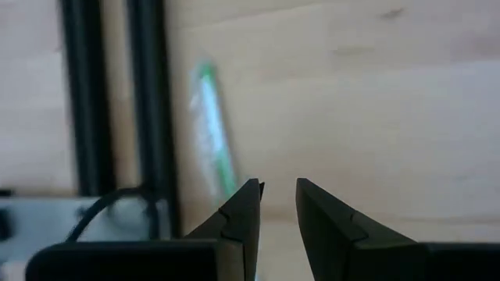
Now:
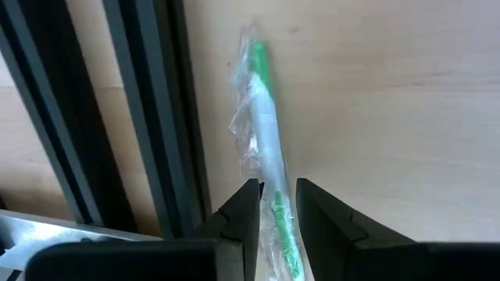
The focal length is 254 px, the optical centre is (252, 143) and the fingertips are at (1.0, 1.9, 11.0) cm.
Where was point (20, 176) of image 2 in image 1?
[38, 176]
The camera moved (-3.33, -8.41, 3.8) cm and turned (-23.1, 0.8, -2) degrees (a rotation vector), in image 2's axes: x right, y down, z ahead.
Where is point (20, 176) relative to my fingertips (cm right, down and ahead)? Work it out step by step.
In image 1: (38, 176)
Lens distortion: small
Corrected for the turn = (38, 176) rotated by (23.1, -0.8, 2) degrees = (25, 63)
Disparity in y = 63 - 176 = -113 px
Pixels from centre = 63 - 143 = -80 px
Depth = (focal length * move down - pixels from centre * move ahead) / disparity = (254 * (-8.41) - (-80) * 3.8) / (-113) = (-2136.14 - (-304)) / (-113) = -1832.14 / (-113) = 16.2 cm
Right of the camera ~ -15.0 cm
Down from the camera ~ 2.2 cm
Offset = (right, down, depth) - fingertips = (-15.0, 2.2, 16.2) - (1.0, 1.9, 11.0) = (-16.0, 0.3, 5.2) cm
If I closed now, would that point be between the fingertips? no
